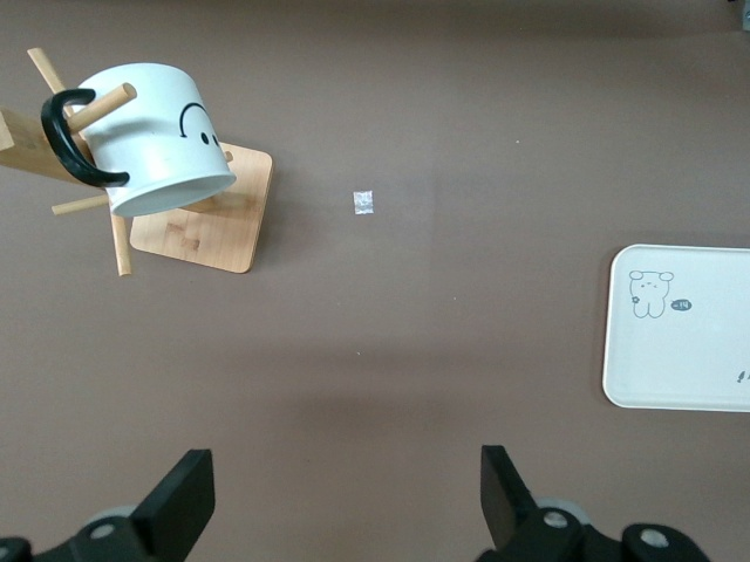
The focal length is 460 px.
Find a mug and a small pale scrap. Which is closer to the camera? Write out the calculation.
Mug: pixel (157, 152), depth ≈ 30.9 cm
Small pale scrap: pixel (363, 198), depth ≈ 59.6 cm
Comparison: 30.9 < 59.6
Answer: mug
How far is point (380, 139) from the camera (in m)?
0.59
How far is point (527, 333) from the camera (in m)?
0.61
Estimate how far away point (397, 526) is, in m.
0.62
